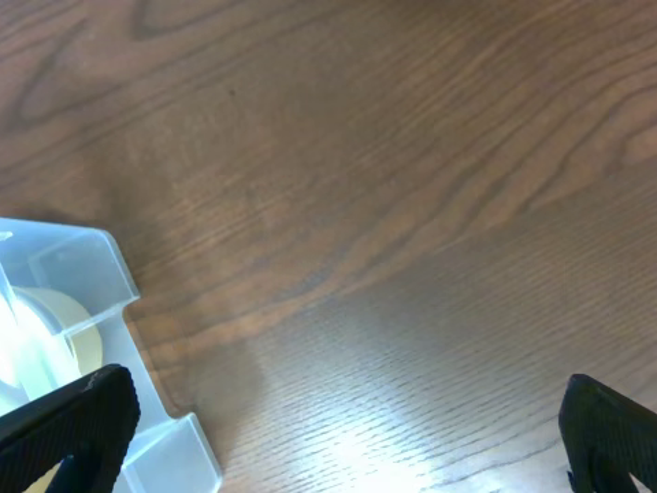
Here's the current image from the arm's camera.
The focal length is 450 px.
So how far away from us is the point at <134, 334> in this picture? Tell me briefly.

Maybe 0.367m.

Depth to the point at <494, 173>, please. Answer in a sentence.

It's about 0.311m away.

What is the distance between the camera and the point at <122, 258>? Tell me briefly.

Maybe 0.364m.

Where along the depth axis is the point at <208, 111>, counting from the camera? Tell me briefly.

Around 0.343m.

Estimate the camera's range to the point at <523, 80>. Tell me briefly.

About 0.304m from the camera.

